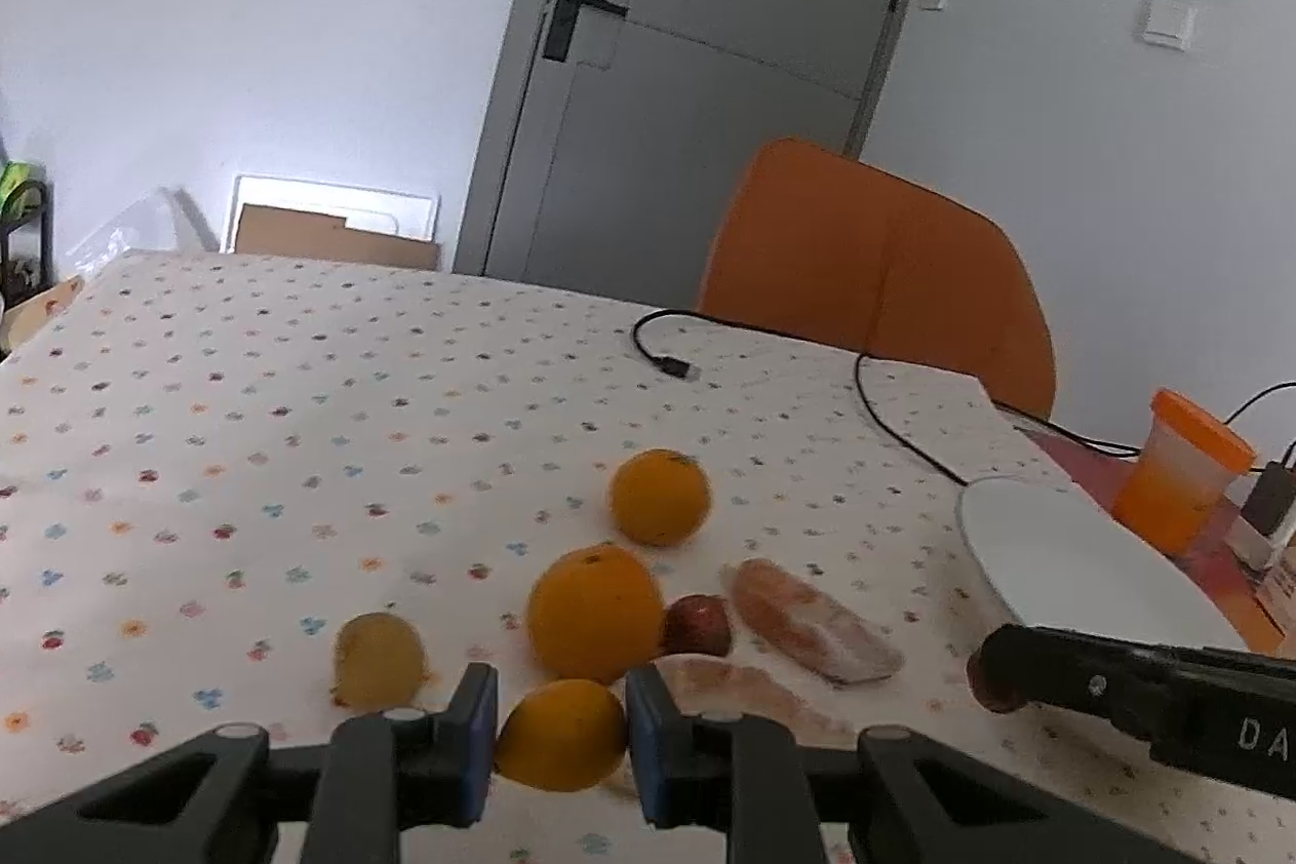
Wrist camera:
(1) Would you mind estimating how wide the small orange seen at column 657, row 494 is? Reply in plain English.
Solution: The estimated width of the small orange seen at column 657, row 494 is 3.9 centimetres.
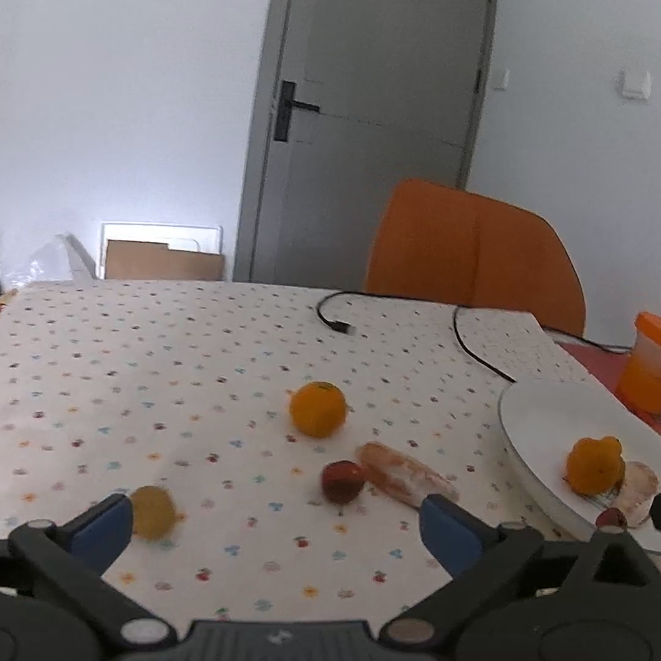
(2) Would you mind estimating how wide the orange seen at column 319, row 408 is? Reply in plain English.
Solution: The estimated width of the orange seen at column 319, row 408 is 3.9 centimetres.
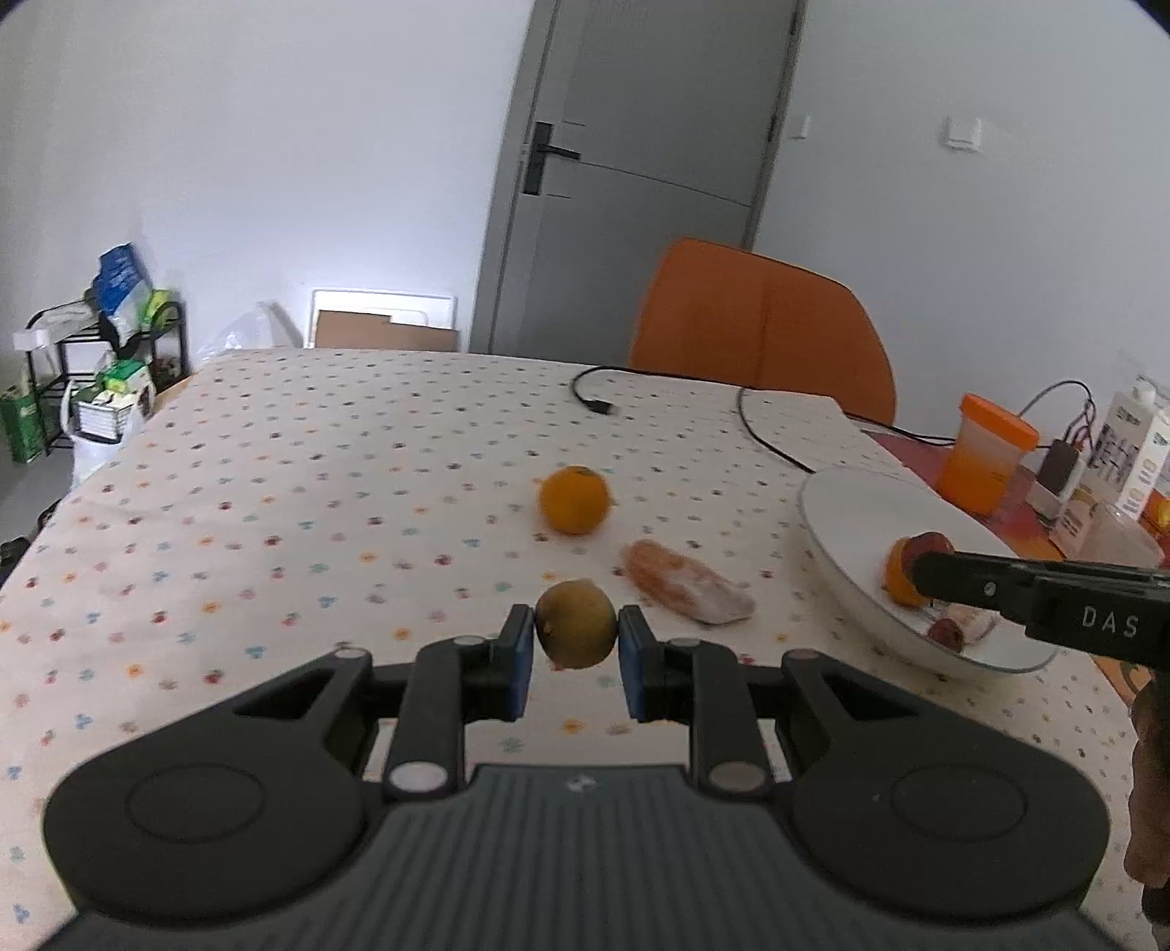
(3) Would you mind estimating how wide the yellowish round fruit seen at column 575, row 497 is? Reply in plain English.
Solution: The estimated width of the yellowish round fruit seen at column 575, row 497 is 3.7 centimetres.
